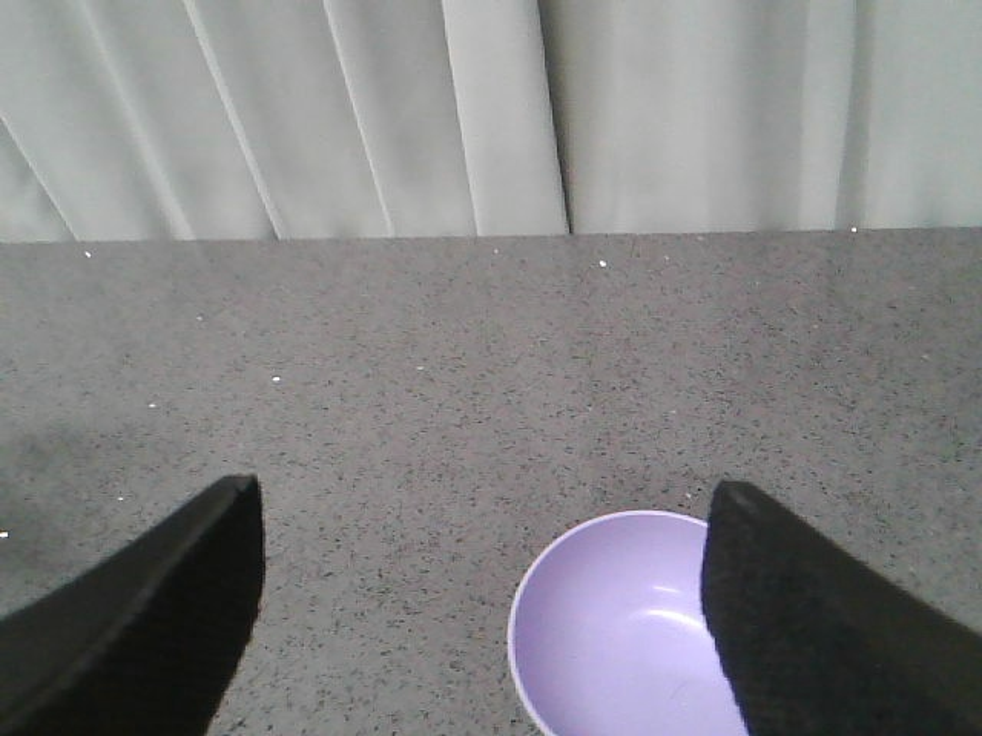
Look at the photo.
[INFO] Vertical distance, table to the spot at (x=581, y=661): 21 millimetres
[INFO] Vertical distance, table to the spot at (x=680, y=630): 21 millimetres
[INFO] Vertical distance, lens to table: 396 millimetres
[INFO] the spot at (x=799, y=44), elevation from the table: 159 millimetres
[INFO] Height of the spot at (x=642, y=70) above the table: 147 millimetres
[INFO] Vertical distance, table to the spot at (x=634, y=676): 16 millimetres
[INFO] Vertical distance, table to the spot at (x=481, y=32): 200 millimetres
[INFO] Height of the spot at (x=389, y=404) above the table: 0 millimetres
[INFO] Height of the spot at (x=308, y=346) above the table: 0 millimetres
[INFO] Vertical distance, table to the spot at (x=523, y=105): 136 millimetres
